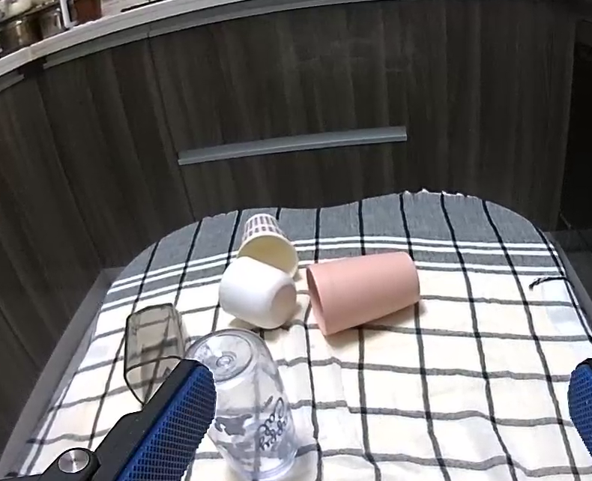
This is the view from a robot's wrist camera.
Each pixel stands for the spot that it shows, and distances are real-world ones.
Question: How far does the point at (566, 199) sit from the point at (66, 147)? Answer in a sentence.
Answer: The distance separating the point at (66, 147) and the point at (566, 199) is roughly 53.1 inches.

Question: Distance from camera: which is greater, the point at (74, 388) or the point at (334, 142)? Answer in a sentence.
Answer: As for the point at (74, 388) and the point at (334, 142), the farther away is the point at (334, 142).

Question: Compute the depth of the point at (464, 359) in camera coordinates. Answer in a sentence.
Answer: In this image, the depth of the point at (464, 359) is roughly 15.8 inches.

